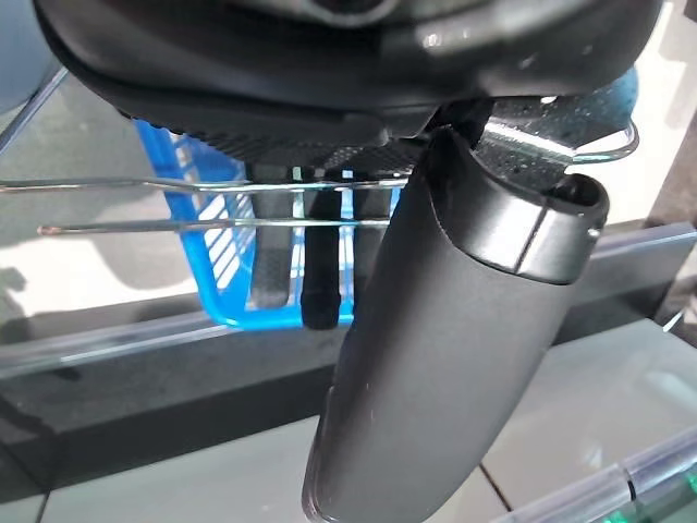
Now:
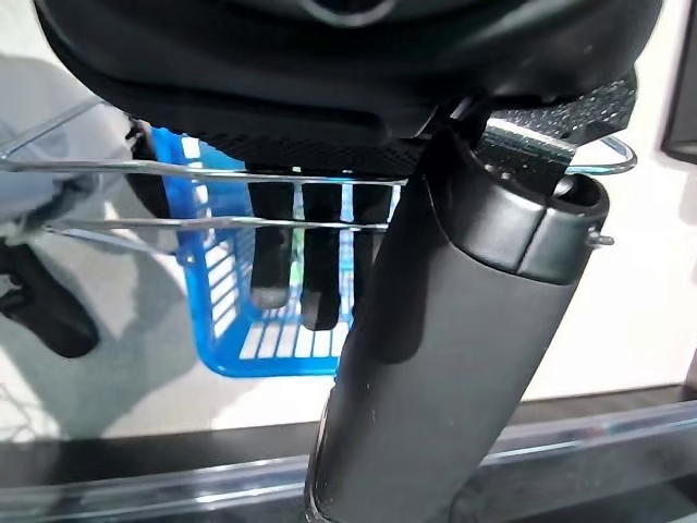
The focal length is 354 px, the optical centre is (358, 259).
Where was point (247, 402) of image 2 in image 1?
hidden
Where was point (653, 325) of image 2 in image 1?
[616, 166]
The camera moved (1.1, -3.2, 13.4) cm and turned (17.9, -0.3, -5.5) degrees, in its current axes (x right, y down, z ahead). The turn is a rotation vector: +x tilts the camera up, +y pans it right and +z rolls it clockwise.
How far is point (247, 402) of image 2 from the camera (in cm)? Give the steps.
In image 1: hidden, so can't triangulate
Depth ≈ 57.0 cm
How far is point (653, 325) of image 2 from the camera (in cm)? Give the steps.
In image 1: (616, 166)
Lens distortion: small
With the camera's turn undone = (616, 166) rotated by (-17.9, 0.3, 5.5) degrees = (616, 303)
Disparity in x = 616 − 653 = -37 px
Pixels from centre = 616 − 358 = 258 px
Depth = (focal length × move right − pixels from centre × move ahead) / disparity = (354 × 1.1 − 258 × 13.4) / (-37) = (389.4 − 3457.2) / (-37) = -3067.8 / (-37) = 82.9 cm
